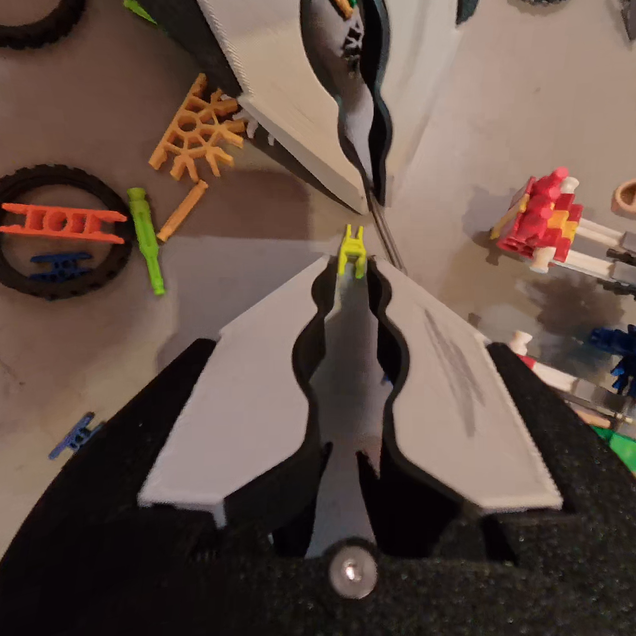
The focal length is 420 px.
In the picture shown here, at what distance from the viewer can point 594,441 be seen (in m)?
0.069

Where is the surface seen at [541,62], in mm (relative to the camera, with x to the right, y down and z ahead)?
(96, -109, 166)

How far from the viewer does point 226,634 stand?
0.048m

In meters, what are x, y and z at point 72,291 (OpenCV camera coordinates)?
(-0.078, -0.009, 0.143)

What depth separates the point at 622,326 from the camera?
0.547 feet

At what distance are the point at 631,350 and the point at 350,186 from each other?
115 mm

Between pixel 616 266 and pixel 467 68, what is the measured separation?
0.100 metres

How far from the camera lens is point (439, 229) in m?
0.162

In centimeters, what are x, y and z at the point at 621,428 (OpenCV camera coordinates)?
(10.0, 3.6, 12.8)

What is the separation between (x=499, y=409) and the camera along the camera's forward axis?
7.7cm

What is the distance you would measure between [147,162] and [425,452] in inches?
5.49

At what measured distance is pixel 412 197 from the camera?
16.1cm

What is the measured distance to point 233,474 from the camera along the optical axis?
0.069m

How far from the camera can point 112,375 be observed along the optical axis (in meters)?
0.152

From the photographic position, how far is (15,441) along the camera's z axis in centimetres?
15.0

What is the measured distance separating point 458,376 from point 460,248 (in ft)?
0.302
